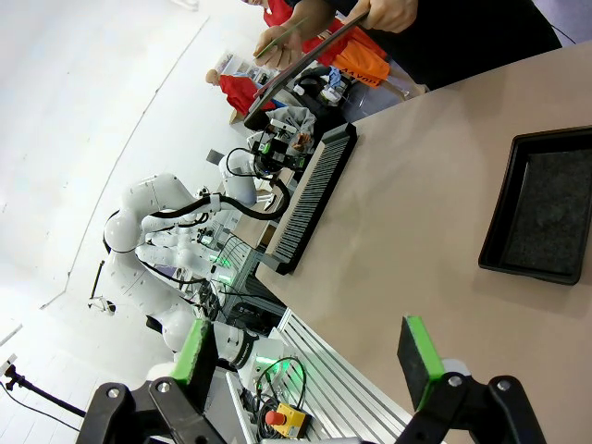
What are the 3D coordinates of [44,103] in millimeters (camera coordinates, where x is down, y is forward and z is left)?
(-2034, 3969, 4069)

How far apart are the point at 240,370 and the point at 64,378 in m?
3.028

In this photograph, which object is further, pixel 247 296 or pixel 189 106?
pixel 189 106

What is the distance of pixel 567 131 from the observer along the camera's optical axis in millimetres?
293

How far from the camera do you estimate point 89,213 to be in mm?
4504

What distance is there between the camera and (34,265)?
4181mm

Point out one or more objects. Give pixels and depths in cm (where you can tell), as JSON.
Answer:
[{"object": "slotted rack", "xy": [310, 198], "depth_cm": 98.9}, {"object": "tray", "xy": [541, 208], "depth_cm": 31.7}, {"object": "PCB", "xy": [279, 35]}]

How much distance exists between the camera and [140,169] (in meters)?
4.747

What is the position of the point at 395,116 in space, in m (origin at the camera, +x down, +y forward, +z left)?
(-0.287, 0.785, -0.249)

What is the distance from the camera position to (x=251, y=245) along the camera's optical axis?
213.0 cm

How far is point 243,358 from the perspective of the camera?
38.87 inches

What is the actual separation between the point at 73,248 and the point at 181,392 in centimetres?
560.8

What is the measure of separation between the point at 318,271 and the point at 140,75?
17.192 ft

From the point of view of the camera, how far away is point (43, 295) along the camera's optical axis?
381.1 cm

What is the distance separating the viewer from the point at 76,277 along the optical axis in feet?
14.741

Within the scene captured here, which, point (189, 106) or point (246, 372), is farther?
point (189, 106)

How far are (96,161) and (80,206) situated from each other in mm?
754

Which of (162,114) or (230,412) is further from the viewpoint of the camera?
(162,114)
